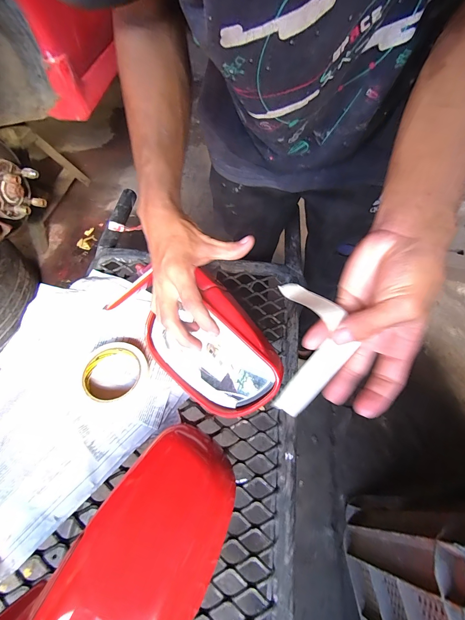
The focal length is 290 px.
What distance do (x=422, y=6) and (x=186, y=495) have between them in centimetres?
52.5

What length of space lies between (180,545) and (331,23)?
18.56 inches

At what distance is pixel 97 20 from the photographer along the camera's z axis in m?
0.969

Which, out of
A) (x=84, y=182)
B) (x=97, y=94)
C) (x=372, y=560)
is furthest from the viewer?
(x=84, y=182)

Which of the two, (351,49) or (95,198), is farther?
(95,198)

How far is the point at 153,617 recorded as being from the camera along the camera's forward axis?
0.252 m

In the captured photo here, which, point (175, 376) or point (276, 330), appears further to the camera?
point (276, 330)

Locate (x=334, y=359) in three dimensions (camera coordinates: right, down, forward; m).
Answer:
(0.079, 0.038, 0.226)

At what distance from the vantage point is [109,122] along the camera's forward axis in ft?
6.195

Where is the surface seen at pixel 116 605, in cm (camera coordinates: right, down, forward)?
(-10.0, 25.5, 25.4)

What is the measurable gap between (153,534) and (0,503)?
0.227 meters

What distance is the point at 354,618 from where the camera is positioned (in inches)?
27.34

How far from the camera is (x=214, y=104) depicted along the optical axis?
43.7cm

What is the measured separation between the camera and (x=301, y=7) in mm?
212

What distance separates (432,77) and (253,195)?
0.987 ft

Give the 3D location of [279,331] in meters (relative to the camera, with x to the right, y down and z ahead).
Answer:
(0.079, 0.036, 0.496)

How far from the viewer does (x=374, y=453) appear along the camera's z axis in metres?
0.863

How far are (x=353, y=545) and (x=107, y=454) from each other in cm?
41.6

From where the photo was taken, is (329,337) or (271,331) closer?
(329,337)

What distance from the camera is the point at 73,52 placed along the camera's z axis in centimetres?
88.4

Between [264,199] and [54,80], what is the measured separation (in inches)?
32.11

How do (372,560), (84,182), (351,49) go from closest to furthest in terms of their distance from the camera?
1. (351,49)
2. (372,560)
3. (84,182)

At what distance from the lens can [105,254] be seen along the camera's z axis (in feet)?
1.857
